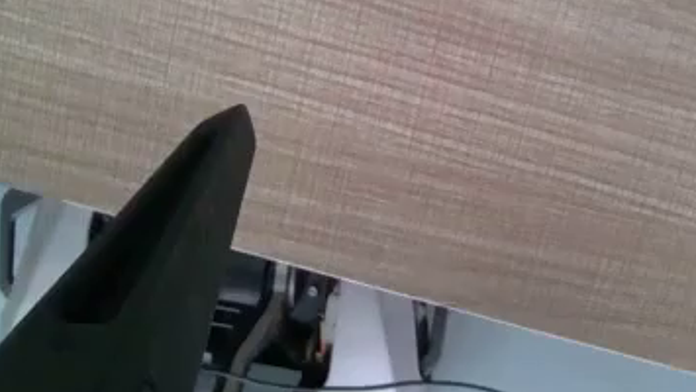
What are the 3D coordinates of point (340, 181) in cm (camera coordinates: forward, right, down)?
(26.6, -0.2, -0.6)

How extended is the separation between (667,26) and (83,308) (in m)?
0.226

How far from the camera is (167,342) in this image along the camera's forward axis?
8.7 centimetres

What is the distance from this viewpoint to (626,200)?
0.804 feet

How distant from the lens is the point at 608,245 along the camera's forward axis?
0.822 ft

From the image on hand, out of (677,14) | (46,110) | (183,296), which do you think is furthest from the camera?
(46,110)

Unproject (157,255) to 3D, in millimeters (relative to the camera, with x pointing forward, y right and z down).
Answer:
(87, -24, 7)

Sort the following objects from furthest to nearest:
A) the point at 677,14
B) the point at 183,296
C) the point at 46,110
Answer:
the point at 46,110, the point at 677,14, the point at 183,296

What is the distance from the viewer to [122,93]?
0.902 feet

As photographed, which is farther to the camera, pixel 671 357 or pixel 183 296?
pixel 671 357

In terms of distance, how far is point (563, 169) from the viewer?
247mm

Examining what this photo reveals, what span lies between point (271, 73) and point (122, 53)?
2.43 inches

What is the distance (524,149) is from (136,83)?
16.0 cm

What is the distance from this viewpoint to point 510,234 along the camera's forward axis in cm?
25.7

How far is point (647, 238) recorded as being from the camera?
24.7 centimetres

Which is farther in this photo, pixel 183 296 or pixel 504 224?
pixel 504 224

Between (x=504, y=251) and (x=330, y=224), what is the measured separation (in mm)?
73

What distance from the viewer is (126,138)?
0.279 meters

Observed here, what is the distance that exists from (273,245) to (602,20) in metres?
0.163

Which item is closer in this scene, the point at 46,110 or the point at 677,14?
the point at 677,14

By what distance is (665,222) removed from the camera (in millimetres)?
244

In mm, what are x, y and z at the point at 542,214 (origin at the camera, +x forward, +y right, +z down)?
(253, 80, 8)
